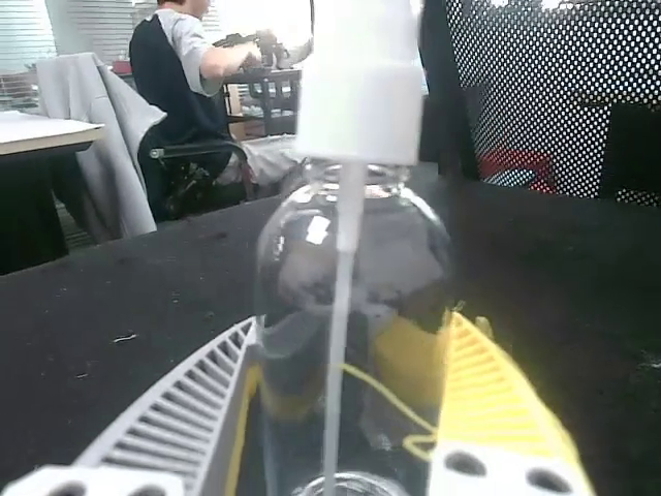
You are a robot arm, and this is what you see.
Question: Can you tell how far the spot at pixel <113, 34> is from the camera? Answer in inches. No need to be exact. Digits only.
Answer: 99

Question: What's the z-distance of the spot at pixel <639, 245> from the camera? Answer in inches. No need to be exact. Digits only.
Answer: 12

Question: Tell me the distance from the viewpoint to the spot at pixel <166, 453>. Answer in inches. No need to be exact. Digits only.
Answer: 3

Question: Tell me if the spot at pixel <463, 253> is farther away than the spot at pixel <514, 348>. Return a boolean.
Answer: True

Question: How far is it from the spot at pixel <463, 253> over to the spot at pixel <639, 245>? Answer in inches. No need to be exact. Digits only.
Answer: 5

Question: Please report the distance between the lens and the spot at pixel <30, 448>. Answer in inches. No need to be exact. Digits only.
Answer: 7

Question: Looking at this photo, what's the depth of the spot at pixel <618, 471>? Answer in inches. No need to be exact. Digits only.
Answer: 6

